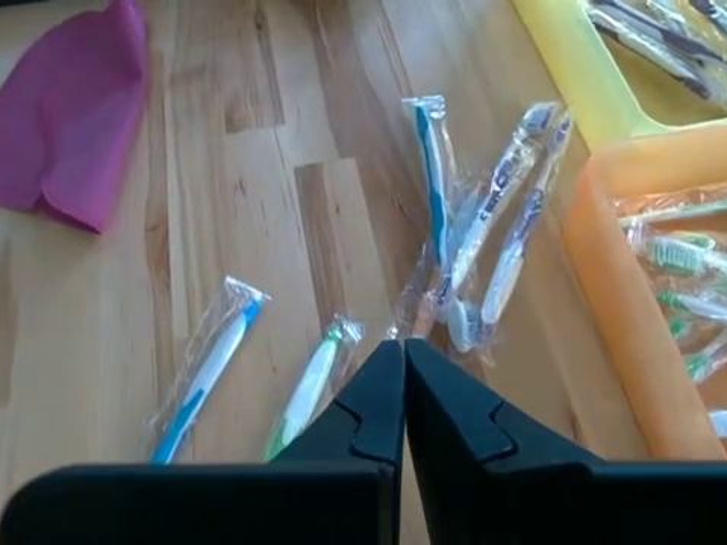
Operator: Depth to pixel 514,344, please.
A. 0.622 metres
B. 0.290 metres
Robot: B
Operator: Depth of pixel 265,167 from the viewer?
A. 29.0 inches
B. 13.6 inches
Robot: B
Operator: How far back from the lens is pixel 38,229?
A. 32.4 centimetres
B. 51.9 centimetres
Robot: A
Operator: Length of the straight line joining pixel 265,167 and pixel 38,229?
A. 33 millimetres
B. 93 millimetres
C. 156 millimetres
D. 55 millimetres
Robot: C
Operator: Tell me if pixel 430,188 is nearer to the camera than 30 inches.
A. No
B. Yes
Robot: B
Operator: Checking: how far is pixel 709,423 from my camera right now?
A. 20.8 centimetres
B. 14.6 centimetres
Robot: A
